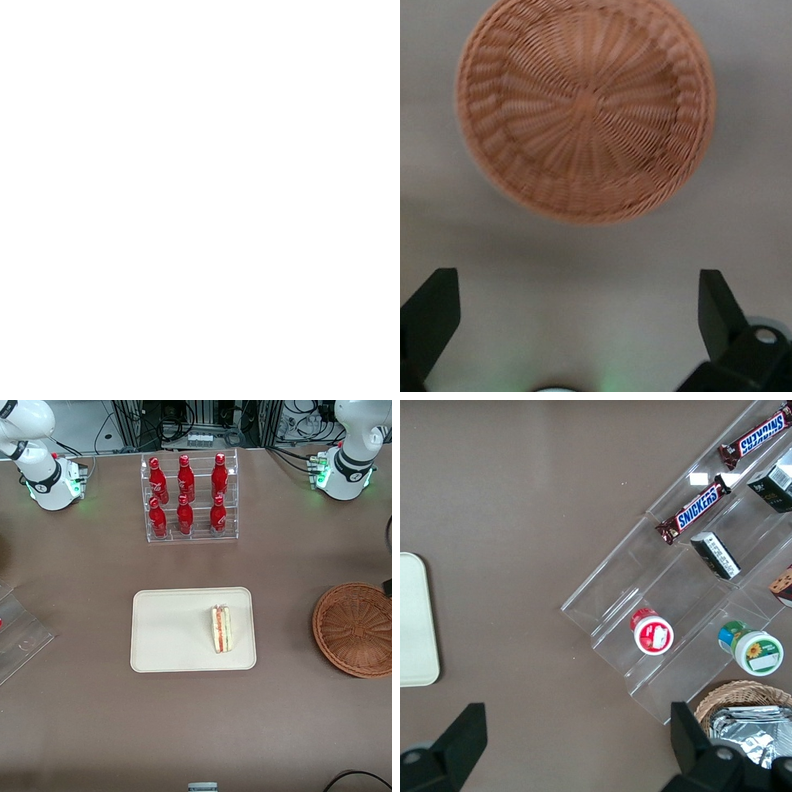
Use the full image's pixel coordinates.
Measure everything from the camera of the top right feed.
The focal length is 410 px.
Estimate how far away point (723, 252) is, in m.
0.582
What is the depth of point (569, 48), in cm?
48.7
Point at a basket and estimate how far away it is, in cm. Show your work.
Pixel: (587, 97)
Opposite edges: (481, 18), (690, 175)
Size in pixels = sqrt((690 - 481)**2 + (175 - 18)**2) = 261 px
Physical size ~ 29.2 cm
Depth = focal length * physical size / size in pixels = 410 * 29.2 / 261 = 45.9 cm
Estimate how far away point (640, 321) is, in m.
0.629
